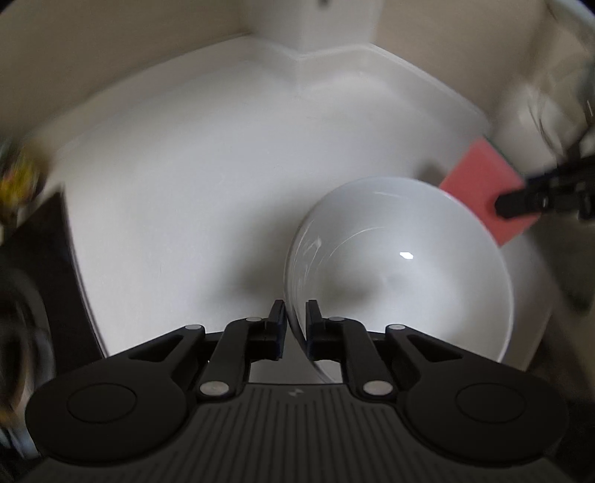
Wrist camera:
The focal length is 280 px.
Q1. What's the depth of point (x=278, y=14) in this frame, in cm? Just the number.
A1. 28.1

Q2. please estimate depth for point (x=206, y=189)
Give it in cm. Just the number.
A2. 24.7

Q3. I want to know how far point (x=140, y=281) is from the camera. Give it in cm. Just the number.
A3. 20.2

Q4. Tell me the distance between the camera and point (x=443, y=245). Give it in cm. Just the number.
A4. 18.1

Q5. How far is point (x=56, y=187) from where the picture was taken, in cm? Just the number.
A5. 24.7

